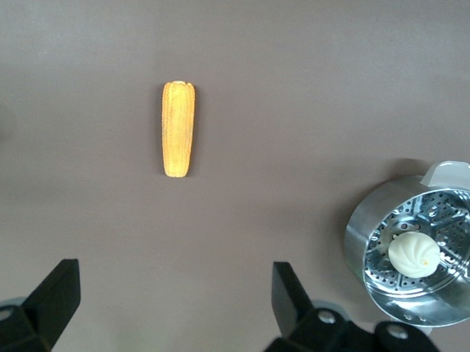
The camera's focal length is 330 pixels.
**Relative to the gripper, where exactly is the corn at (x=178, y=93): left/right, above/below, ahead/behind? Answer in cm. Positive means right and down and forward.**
(-2.0, -10.5, 35.3)

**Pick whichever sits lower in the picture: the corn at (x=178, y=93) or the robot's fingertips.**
the robot's fingertips

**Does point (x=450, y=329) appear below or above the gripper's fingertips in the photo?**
below

